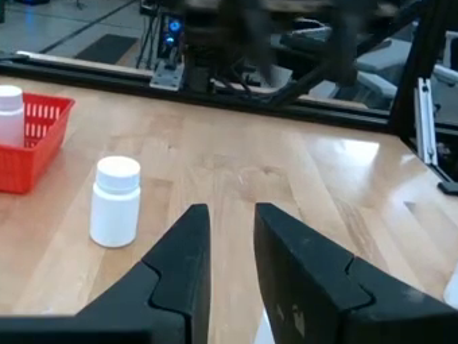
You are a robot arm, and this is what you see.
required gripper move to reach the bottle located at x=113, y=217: 7.2 cm left / 12.7 cm down / 22.1 cm forward
